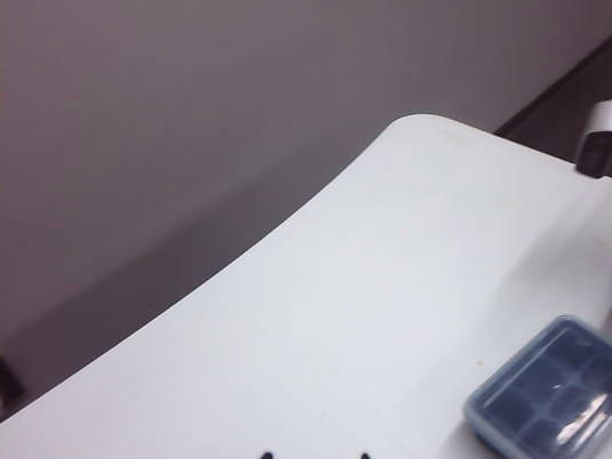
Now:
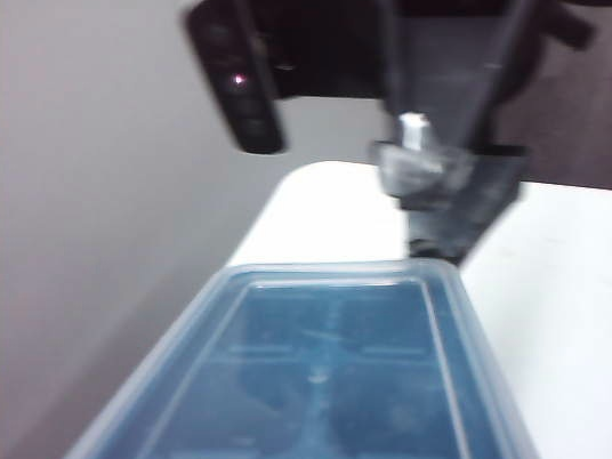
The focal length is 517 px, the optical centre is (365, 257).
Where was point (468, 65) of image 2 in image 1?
moved
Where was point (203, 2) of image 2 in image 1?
moved
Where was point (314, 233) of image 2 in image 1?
[411, 176]
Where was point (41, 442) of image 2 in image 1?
[90, 303]
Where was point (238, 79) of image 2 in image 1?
moved
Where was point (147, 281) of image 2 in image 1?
[219, 184]
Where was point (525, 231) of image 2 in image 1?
out of view
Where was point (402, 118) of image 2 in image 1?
moved
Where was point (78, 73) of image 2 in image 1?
out of view
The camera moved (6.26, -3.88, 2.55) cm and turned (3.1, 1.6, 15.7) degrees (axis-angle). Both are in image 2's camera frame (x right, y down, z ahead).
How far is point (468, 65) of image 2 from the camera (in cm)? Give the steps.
In image 1: it moved, so can't triangulate
Depth ≈ 15.8 cm
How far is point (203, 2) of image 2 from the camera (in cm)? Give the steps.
In image 1: it moved, so can't triangulate
Depth ≈ 18.1 cm
